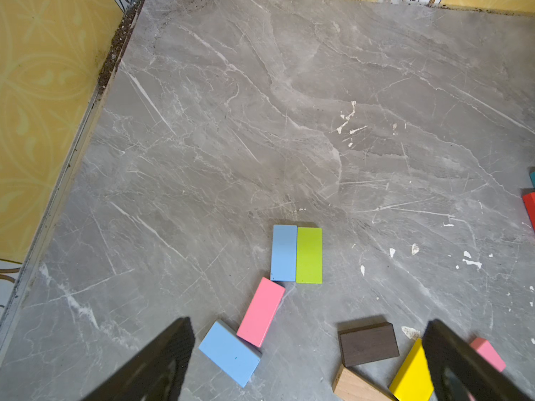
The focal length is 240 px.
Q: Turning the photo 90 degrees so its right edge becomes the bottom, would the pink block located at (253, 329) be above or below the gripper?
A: above
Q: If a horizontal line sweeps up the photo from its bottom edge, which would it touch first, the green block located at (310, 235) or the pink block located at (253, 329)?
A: the pink block
